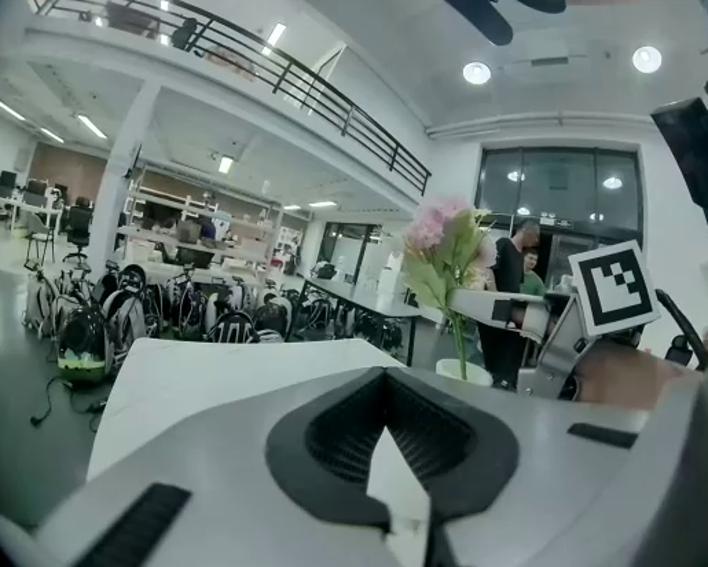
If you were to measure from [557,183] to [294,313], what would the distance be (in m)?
5.050

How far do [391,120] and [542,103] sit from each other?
10.200ft

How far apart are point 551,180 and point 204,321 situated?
569.6 centimetres

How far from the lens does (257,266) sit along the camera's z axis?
324.9 centimetres

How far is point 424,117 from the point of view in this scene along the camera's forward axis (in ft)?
12.364

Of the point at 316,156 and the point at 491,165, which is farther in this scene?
the point at 491,165

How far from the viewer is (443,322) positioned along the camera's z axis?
3.959 meters

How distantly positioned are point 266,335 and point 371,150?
3463 millimetres

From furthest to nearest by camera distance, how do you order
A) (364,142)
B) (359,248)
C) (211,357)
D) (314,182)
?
(359,248)
(314,182)
(364,142)
(211,357)

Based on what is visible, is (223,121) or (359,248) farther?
(359,248)

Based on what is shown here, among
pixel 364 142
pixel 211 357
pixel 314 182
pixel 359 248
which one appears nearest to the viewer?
pixel 211 357

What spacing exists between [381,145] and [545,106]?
3.435 meters

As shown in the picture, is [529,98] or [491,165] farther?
[491,165]

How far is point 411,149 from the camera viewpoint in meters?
3.976

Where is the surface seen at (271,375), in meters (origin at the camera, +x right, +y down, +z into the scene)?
(-0.186, 0.204, 0.440)

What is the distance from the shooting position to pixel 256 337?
128.7 centimetres

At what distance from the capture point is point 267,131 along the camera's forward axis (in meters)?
2.132

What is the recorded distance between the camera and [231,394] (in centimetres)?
34.1

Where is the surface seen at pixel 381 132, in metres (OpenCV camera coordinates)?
(0.466, -2.888, 3.384)

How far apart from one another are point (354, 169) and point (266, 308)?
2.419 metres

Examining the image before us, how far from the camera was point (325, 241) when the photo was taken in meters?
6.257

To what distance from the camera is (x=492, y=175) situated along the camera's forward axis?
3.624 metres

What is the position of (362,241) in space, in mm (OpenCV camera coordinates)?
(214, -1147, 5602)
